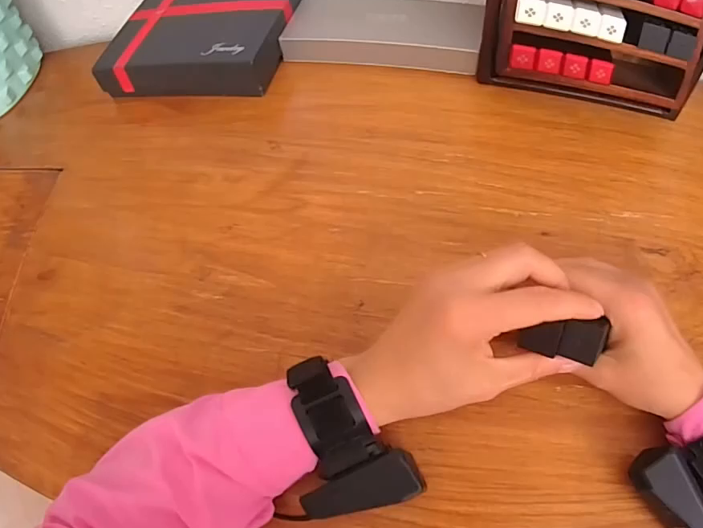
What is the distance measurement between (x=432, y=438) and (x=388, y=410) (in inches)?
2.03

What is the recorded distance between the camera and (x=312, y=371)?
0.875ft

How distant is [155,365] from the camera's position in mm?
341

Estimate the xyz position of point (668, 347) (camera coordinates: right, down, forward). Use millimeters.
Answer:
(183, 49, 243)

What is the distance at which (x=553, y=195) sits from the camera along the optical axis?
35.7cm

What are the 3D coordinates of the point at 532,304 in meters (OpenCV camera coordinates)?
(0.090, 0.020, 0.236)

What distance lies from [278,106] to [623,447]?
1.288 ft

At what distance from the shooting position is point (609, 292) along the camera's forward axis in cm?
25.2

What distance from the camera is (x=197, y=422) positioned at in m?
0.261

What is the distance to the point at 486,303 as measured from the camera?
0.236 metres

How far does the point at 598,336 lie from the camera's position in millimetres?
252

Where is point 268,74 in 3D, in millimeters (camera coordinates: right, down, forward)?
(-83, -174, 433)

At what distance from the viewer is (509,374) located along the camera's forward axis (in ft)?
0.840

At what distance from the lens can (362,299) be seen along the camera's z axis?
34.2 cm

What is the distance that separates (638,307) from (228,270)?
11.08 inches
